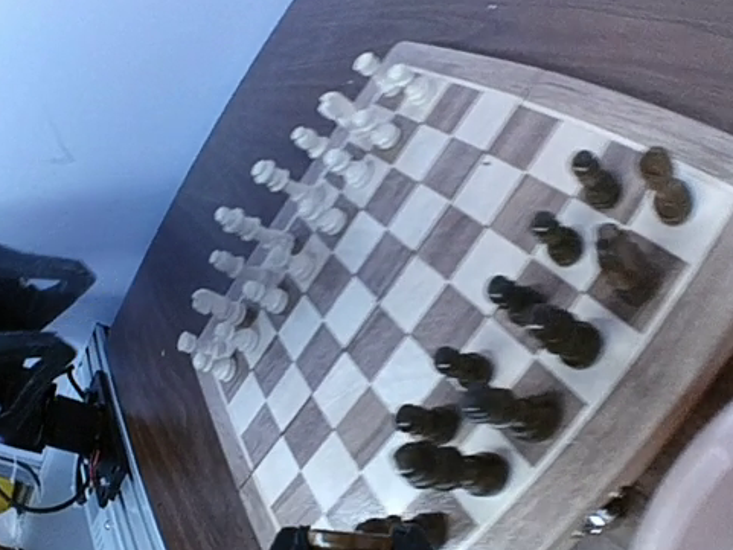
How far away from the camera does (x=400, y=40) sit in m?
0.394

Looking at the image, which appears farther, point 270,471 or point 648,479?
point 270,471

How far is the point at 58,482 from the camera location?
60.9cm

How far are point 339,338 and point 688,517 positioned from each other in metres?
0.194

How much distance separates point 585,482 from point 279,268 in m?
0.238

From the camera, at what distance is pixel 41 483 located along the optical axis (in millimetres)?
674

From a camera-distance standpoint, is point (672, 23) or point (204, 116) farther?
point (204, 116)

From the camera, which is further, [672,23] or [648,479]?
[672,23]

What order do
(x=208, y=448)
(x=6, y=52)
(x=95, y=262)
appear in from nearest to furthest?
(x=208, y=448) < (x=6, y=52) < (x=95, y=262)

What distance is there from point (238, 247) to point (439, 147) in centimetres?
23.9

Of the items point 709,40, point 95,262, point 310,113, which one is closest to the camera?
point 709,40

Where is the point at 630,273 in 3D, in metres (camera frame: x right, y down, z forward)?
(0.084, 0.000, 0.150)

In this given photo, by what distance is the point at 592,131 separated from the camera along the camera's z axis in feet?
0.670

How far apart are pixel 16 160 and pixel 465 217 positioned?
0.608 m

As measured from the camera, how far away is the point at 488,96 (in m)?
0.258

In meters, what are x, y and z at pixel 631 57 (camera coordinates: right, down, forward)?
(0.139, -0.113, 0.230)

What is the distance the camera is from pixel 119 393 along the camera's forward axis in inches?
21.34

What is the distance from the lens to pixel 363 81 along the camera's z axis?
1.339 feet

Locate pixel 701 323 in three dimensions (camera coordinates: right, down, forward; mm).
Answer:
(112, 16, 148)

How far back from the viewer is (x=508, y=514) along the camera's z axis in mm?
171

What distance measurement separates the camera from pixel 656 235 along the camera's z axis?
0.170 metres

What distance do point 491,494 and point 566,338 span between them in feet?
0.219

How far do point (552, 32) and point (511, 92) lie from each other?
71mm
